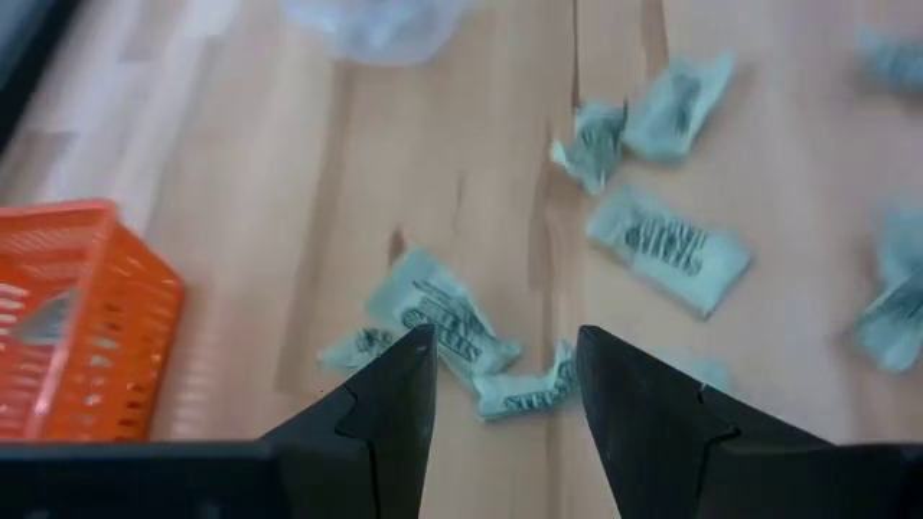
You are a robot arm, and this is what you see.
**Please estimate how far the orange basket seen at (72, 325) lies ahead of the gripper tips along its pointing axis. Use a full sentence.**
The forward offset of the orange basket seen at (72, 325) from the gripper's fingertips along the gripper's axis is 0.052 meters.

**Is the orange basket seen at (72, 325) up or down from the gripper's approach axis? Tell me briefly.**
The gripper should go down.

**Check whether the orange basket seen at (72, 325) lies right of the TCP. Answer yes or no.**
no

